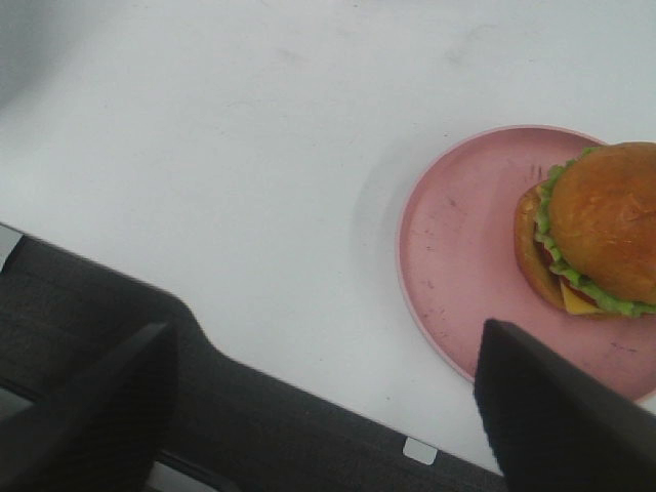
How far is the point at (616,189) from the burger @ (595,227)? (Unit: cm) 2.5 centimetres
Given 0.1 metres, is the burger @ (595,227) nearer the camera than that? nope
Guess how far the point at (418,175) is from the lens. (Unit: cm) 40.7 centimetres
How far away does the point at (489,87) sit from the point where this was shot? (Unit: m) 0.438 metres
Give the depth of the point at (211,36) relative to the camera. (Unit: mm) 451 millimetres
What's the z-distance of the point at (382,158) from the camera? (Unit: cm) 41.2 centimetres
